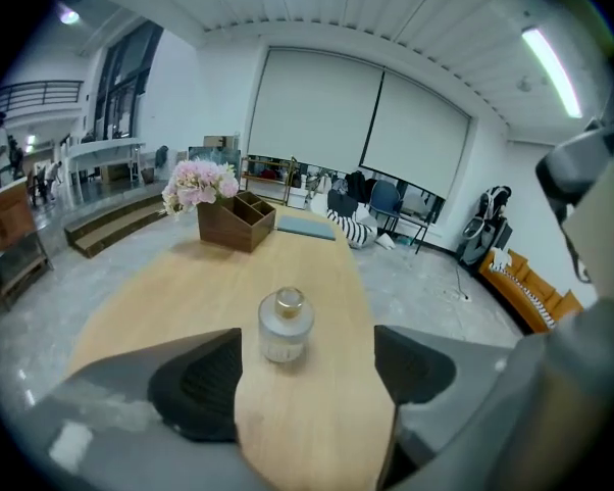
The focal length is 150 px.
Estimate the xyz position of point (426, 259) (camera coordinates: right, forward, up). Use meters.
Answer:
(1.682, 1.845, -0.191)

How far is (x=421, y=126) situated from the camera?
1.645m

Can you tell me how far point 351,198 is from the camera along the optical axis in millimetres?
2030

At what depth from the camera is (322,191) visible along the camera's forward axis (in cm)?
208.3

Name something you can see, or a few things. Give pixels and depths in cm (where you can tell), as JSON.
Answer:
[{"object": "container", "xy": [284, 326]}, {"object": "brown wooden box", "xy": [238, 218], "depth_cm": 32.0}]

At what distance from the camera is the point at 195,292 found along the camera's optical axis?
9.06 inches

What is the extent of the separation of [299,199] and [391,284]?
161.6 centimetres

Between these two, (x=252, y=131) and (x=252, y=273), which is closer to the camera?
(x=252, y=273)

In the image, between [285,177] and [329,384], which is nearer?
[329,384]

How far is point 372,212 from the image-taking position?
1.971 meters

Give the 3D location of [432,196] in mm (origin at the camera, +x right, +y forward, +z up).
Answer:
(2111, 2116, 835)

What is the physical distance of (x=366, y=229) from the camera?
5.407 feet

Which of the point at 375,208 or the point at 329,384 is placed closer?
the point at 329,384

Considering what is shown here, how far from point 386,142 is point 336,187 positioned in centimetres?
101.2

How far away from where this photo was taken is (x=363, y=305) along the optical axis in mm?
293

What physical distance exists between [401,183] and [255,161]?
2161 mm

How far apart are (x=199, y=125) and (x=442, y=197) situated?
4008 millimetres

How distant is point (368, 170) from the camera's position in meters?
2.083
